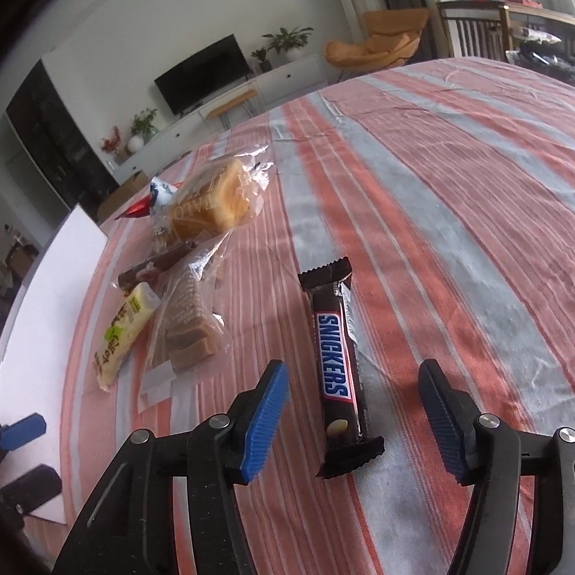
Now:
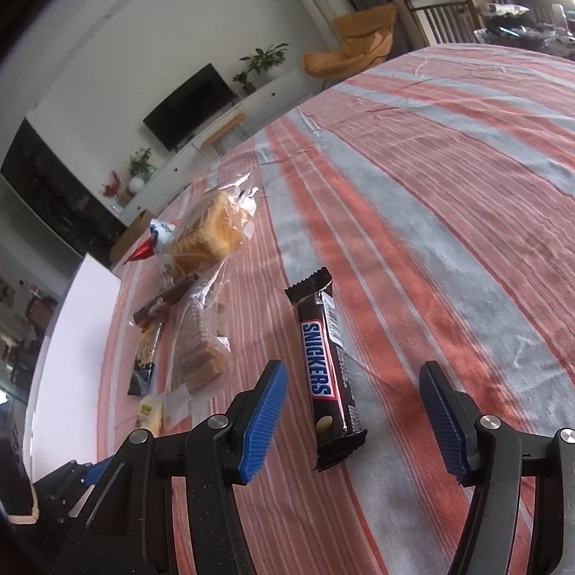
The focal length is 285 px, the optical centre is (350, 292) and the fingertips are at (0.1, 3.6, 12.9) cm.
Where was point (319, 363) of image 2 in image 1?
[336, 360]
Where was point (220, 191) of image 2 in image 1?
[235, 158]
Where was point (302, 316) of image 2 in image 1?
[318, 305]
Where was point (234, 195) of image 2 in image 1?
[249, 166]
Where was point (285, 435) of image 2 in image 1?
[282, 432]
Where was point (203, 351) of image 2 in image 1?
[196, 327]
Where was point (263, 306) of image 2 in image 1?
[267, 288]
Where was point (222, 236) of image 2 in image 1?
[229, 207]
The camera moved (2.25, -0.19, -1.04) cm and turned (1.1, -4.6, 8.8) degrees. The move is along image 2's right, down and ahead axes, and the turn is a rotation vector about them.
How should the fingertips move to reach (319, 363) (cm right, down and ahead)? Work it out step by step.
In image 1: (336, 360)
Lens distortion: small
With the camera's turn undone = (336, 360) rotated by (-1.1, 4.6, -8.8) degrees = (370, 365)
Parallax in x = 370 - 319 = 51 px
Pixels from centre = 370 - 350 = 20 px
Depth = (focal length * move right - pixels from centre * move ahead) / parallax = (285 * 2.25 - 20 * (-1.04)) / 51 = (641.25 - (-20.8)) / 51 = 662.05 / 51 = 13.0 cm
Right of the camera = (x - centre x) * depth / focal length = (319 - 350) * 13.0 / 285 = -1.4 cm
Down from the camera = (y - centre y) * depth / focal length = (363 - 292) * 13.0 / 285 = 3.2 cm
From the fingertips = (right, down, depth) - fingertips = (-1.4, 3.2, 13.0) - (0.1, 3.6, 12.9) = (-1.5, -0.4, 0.1) cm
Would the fingertips close on that exact spot? yes
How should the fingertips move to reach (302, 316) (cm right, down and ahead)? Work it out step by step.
In image 1: (318, 305)
Lens distortion: small
With the camera's turn undone = (318, 305) rotated by (-1.1, 4.6, -8.8) degrees = (344, 313)
Parallax in x = 344 - 302 = 42 px
Pixels from centre = 344 - 350 = -6 px
Depth = (focal length * move right - pixels from centre * move ahead) / parallax = (285 * 2.25 - (-6) * (-1.04)) / 42 = (641.25 - 6.24) / 42 = 635.01 / 42 = 15.1 cm
Right of the camera = (x - centre x) * depth / focal length = (302 - 350) * 15.1 / 285 = -2.5 cm
Down from the camera = (y - centre y) * depth / focal length = (316 - 292) * 15.1 / 285 = 1.3 cm
From the fingertips = (right, down, depth) - fingertips = (-2.5, 1.3, 15.1) - (0.1, 3.6, 12.9) = (-2.6, -2.3, 2.2) cm
Would the fingertips close on that exact spot? no
